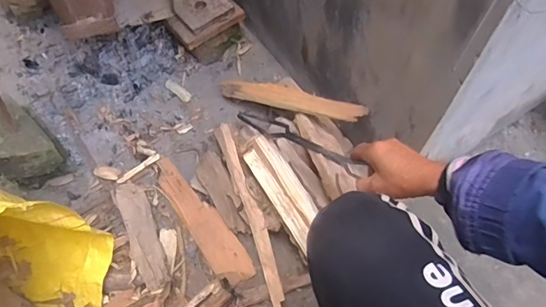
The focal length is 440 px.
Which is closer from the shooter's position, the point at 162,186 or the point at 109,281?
the point at 109,281

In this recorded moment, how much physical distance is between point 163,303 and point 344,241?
0.440 meters

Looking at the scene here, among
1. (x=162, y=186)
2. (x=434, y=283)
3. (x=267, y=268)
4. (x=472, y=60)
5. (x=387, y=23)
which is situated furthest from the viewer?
(x=162, y=186)

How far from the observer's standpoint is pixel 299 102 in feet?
2.635

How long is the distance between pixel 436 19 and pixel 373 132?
25.9cm

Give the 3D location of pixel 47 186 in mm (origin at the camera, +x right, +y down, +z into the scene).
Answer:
(-432, 65, 824)

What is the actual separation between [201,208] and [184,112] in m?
0.228

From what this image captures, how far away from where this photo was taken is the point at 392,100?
0.682 m

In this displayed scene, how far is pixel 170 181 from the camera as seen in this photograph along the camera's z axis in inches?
31.74

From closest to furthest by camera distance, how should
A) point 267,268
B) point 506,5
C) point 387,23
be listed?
1. point 506,5
2. point 387,23
3. point 267,268

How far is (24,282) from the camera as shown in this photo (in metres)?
0.709

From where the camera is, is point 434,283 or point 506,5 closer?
point 434,283

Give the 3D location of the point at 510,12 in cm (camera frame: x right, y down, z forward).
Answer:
(23.8, -13.9, 46.9)

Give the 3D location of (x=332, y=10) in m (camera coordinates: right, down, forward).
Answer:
(0.090, -0.217, 0.708)

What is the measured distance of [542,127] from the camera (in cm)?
94.3

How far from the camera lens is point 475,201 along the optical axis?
0.398 meters

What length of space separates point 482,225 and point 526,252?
0.040m

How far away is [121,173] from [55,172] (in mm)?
121

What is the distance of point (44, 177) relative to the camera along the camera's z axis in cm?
81.5

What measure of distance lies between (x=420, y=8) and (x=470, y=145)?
1.025 ft

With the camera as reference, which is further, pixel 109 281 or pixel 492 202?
pixel 109 281

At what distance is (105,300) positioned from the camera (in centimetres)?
70.6

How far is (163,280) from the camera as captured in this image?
26.87 inches
